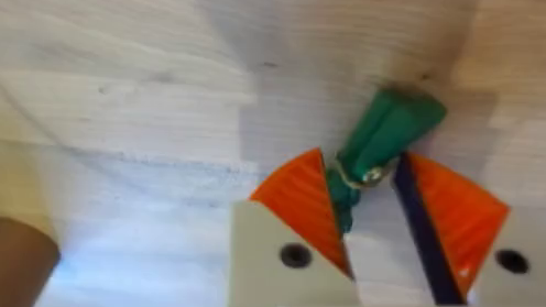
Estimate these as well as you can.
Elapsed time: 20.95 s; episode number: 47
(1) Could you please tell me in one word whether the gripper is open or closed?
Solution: Open
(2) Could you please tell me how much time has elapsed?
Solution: The elapsed time is 20.95 s.
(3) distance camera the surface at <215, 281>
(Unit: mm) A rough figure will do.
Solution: 258
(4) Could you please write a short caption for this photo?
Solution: A green object lies on a pale wooden surface between two orange fingertips.
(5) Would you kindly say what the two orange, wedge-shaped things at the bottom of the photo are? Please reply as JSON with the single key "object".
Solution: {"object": "gripper fingers"}
